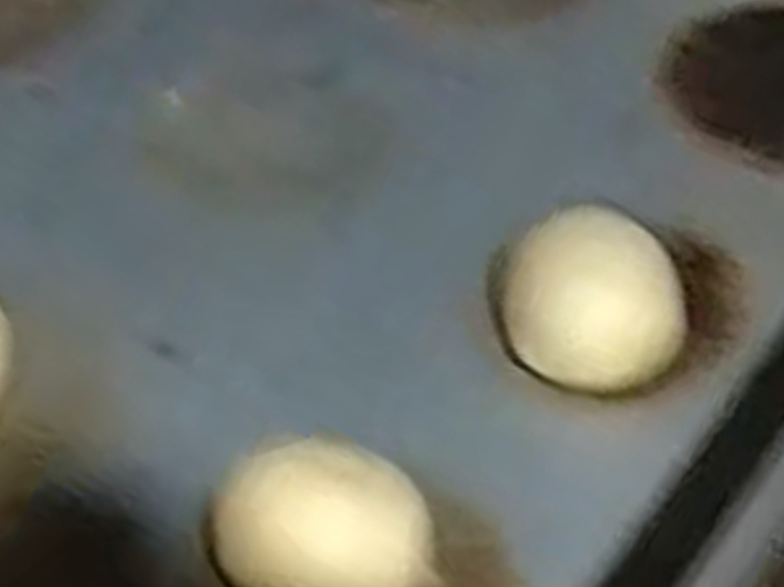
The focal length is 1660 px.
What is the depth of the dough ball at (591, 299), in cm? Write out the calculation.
Edges: (494, 299), (686, 299)
Actual size ≈ 5.1 cm
Apparent size = 686 − 494 = 192 px
Depth = focal length × actual size / apparent size = 1660 × 5.1 / 192 = 44.1 cm
